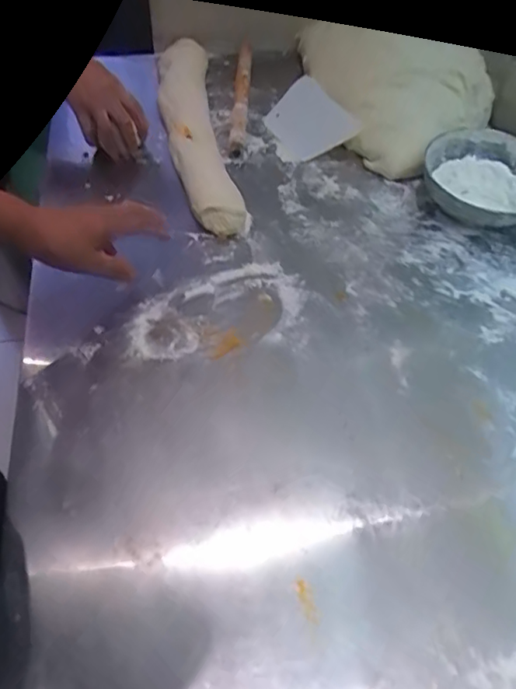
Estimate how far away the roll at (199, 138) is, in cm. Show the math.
Edge pixels: (173, 43), (225, 237)
Physical size: about 29.1 cm
Size in the image = sqrt((225 - 173)^2 + (237 - 43)^2) = 201 px
Focal length: about 550 px
Distance = focal length * physical size / size in the image = 550 * 29.1 / 201 = 79.6 cm
